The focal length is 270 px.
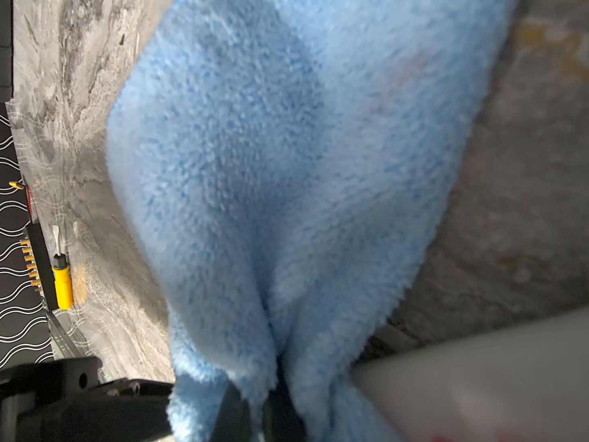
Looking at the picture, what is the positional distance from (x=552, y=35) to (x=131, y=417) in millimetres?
159

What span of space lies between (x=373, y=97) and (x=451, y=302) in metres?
0.055

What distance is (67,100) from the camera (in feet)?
0.745

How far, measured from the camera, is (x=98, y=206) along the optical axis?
0.229 m

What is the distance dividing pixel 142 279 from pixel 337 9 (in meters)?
0.211

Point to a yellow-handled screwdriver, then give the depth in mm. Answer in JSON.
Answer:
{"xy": [62, 281], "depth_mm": 340}

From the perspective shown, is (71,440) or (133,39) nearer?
(71,440)

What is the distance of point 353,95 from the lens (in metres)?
0.072

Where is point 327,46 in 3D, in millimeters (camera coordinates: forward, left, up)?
(71, -8, 42)

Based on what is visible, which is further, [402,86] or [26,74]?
[26,74]

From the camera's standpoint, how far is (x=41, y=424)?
8.5 cm

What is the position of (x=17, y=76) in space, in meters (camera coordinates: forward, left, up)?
(0.336, 0.397, 0.193)

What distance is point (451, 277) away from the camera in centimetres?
7.8

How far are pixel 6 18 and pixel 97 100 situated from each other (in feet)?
0.900

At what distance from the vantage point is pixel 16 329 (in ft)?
1.690

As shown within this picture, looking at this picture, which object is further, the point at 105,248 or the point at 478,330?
the point at 105,248

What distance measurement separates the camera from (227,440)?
0.062m

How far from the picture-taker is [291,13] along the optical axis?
71mm
